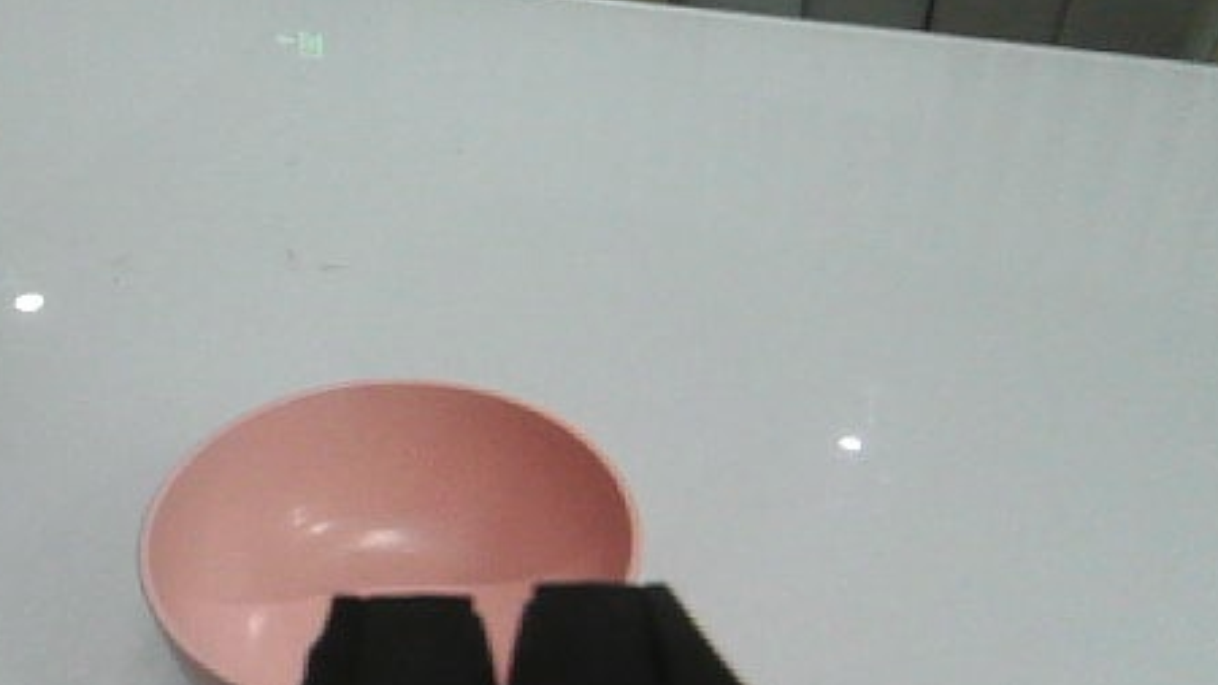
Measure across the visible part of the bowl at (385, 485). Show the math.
Actual size ≈ 13.2 cm
Edges: (146, 584), (627, 491)
Size in pixels = √((627 - 146)² + (584 - 491)²) = 490 px
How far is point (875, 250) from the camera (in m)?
0.605
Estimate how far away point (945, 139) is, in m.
0.703
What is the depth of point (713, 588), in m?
0.419
